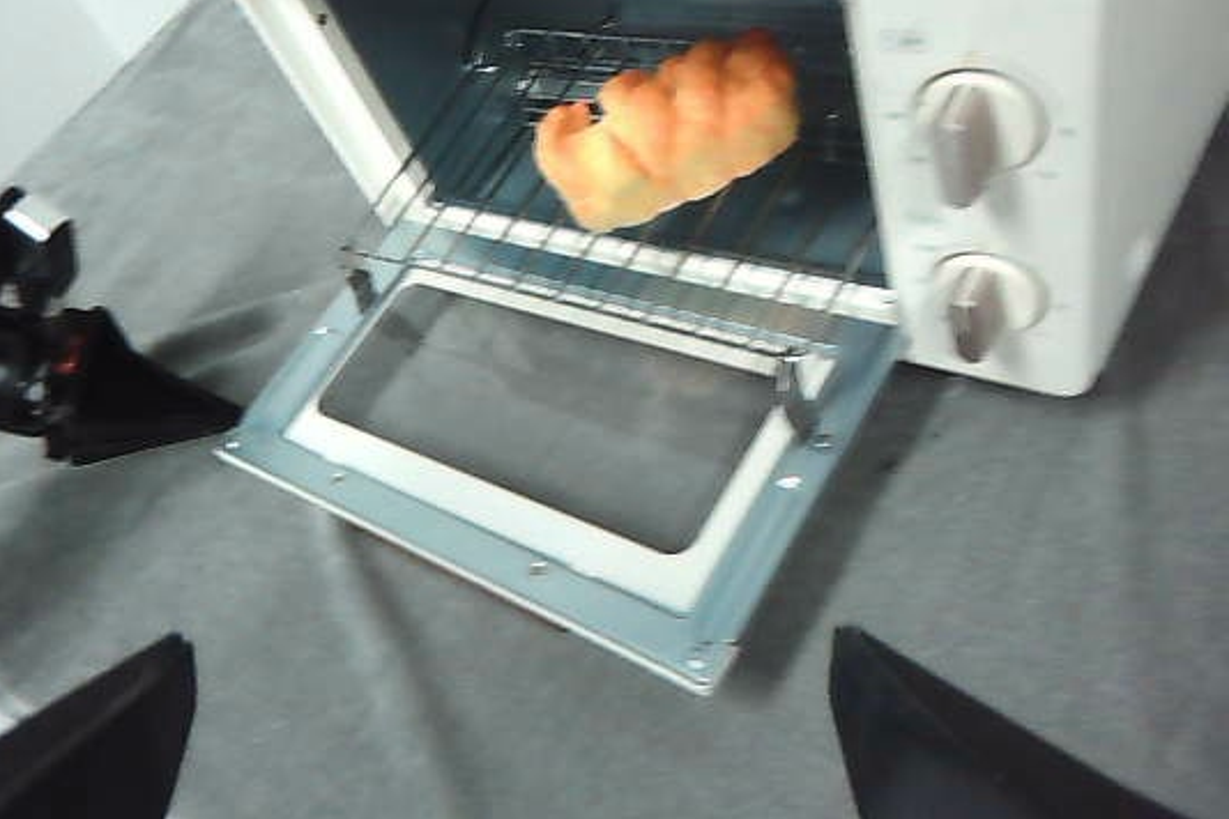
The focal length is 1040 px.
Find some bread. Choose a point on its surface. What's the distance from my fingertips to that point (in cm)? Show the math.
Where the fingertips would meet: at (519, 664), depth ≈ 12.3 cm
Bread: at (684, 129), depth ≈ 40.5 cm
Ahead = object depth − fingertip depth = 40.5 − 12.3 = 28.2 cm
Right of the fingertips ≈ 6.7 cm
Down from the fingertips ≈ -14.1 cm
Straight-line distance = √(ahead² + right² + down²) = √(28.2² + 6.7² + (-14.1)²) = 32.2 cm
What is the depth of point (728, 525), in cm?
40.4
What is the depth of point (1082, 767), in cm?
8.8
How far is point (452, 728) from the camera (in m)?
0.42
